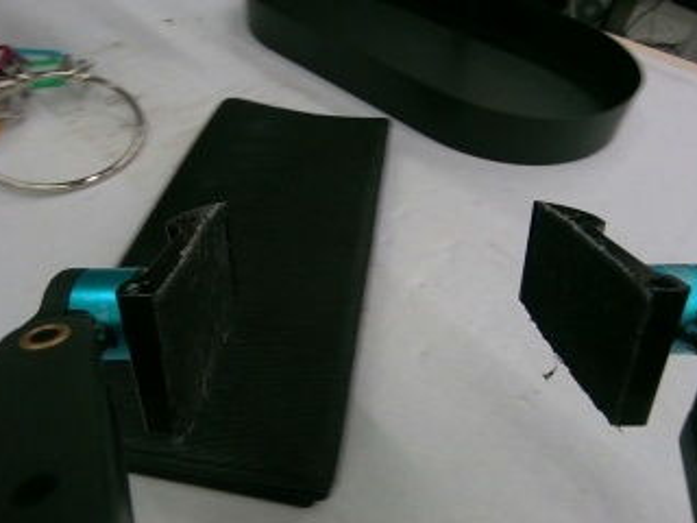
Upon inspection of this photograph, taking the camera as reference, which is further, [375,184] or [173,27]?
[173,27]

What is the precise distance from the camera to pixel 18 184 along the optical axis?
0.721 ft

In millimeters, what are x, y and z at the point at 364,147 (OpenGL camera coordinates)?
(8, 58, -241)

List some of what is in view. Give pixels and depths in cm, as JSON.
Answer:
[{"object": "wallet", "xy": [273, 251], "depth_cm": 19.4}]

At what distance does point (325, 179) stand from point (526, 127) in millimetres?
108

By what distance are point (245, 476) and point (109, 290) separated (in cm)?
8.1

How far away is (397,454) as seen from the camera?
0.152 metres

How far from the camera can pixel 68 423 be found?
5.3 cm

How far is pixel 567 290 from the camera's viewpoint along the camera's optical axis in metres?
0.095

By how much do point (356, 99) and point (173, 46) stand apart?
0.470 ft

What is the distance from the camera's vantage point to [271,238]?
0.198 metres

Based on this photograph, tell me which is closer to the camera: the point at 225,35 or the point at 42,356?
the point at 42,356

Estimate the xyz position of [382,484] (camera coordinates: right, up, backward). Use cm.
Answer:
(1.0, -6.9, -14.6)

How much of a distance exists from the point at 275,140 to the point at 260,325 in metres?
0.108

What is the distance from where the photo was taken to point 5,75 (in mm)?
263

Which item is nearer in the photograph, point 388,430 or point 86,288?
point 86,288

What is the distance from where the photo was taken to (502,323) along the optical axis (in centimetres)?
18.9

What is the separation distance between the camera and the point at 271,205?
0.690ft
